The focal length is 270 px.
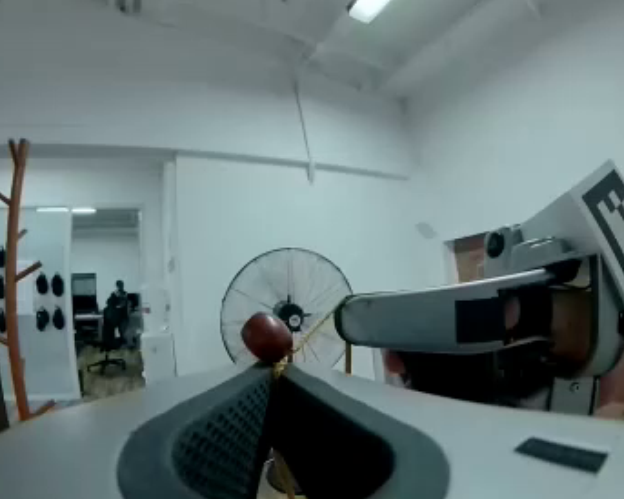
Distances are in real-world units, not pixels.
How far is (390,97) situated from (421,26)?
0.90m

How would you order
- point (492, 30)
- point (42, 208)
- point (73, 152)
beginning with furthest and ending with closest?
point (42, 208), point (492, 30), point (73, 152)

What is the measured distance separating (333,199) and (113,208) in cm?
282.2

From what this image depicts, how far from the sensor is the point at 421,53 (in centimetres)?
227.2

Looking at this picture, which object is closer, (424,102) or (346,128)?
(346,128)

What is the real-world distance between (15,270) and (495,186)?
314.4 cm

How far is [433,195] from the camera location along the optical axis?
280.5cm

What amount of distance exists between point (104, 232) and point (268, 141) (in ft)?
15.12

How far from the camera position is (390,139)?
272.9 cm

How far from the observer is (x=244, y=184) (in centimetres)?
184.3

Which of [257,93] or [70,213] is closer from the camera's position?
[257,93]

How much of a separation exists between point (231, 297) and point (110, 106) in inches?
58.13

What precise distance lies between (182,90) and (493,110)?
2.69 meters

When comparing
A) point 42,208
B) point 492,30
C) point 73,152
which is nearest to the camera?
point 73,152

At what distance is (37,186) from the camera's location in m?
2.37

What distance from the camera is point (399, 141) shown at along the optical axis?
280.9 centimetres

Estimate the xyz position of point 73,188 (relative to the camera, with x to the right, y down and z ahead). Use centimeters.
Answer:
(-298.9, -74.4, 264.4)

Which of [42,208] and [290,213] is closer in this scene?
[290,213]

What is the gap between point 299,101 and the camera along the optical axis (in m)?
2.17

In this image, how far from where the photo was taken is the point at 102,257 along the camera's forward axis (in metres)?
4.45

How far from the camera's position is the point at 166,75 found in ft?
5.19

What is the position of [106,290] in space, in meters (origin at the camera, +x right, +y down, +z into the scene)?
(-3.910, 0.860, 4.394)

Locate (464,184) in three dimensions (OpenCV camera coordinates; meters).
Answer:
(1.511, -0.609, 2.539)
